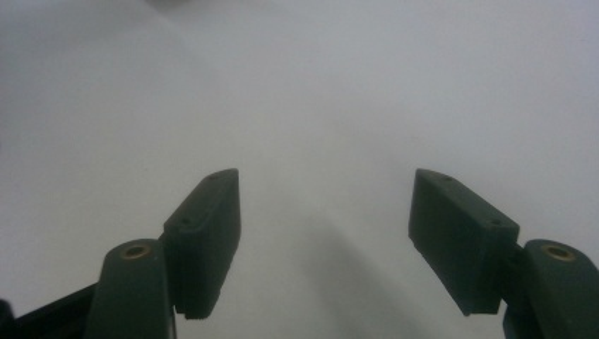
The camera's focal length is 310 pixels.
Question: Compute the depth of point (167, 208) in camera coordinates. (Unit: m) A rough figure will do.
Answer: approx. 0.15 metres

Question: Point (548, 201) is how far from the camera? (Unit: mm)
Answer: approx. 151 millimetres

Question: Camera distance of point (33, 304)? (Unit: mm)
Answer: approx. 128 millimetres

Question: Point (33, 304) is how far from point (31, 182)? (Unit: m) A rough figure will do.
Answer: approx. 0.07 metres

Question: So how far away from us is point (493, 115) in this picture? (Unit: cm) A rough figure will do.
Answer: approx. 18 centimetres

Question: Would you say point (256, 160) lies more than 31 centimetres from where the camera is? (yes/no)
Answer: no

